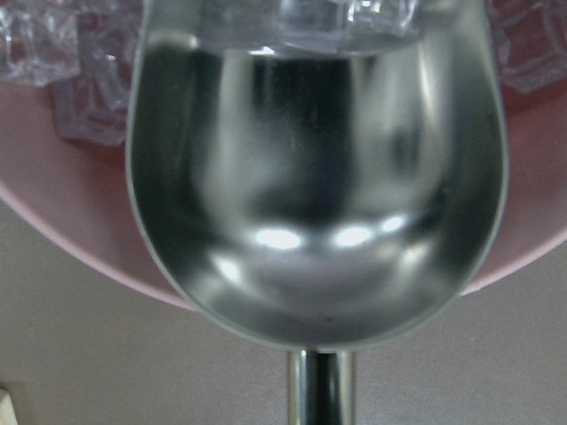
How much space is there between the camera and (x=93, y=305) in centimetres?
23.0

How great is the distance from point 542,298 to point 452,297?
159 millimetres

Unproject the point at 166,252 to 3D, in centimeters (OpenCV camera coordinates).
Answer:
(-2.8, 1.0, 10.8)

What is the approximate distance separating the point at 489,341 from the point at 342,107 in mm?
188

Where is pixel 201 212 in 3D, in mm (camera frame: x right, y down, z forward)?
(-21, 0, 112)

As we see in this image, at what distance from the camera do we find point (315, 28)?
11.5 cm

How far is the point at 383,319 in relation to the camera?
4.24 inches

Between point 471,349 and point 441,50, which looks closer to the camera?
point 441,50

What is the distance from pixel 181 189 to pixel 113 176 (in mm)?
36

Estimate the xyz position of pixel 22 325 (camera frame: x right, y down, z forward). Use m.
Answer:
(-0.137, 0.060, 0.233)

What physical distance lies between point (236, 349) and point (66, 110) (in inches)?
6.17

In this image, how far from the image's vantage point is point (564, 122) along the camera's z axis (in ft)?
0.45

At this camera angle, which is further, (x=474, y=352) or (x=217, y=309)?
(x=474, y=352)

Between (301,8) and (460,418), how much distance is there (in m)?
0.24

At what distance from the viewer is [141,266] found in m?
0.13

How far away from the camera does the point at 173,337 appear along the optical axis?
0.24 m

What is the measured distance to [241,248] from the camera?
0.367 ft

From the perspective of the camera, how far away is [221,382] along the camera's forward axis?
247 mm

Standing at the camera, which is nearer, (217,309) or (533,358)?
(217,309)

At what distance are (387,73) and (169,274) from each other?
2.98 inches

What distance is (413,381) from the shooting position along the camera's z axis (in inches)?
9.86
